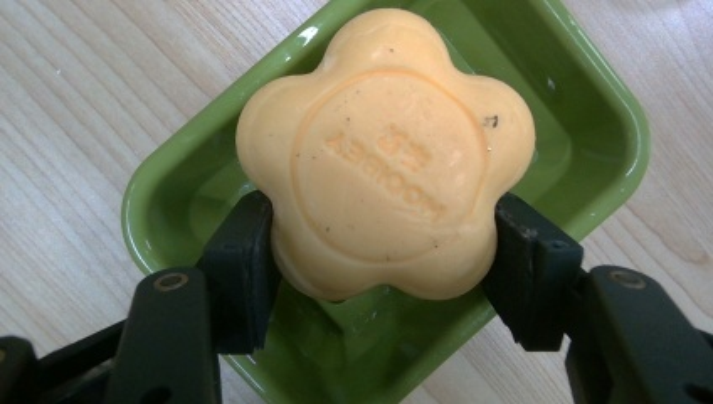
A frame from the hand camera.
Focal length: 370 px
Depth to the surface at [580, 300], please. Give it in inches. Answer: 2.6 in.
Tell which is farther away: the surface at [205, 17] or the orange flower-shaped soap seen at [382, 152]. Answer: The surface at [205, 17].
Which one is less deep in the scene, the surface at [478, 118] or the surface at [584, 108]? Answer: The surface at [478, 118].
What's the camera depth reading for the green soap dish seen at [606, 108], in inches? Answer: 3.6 in.
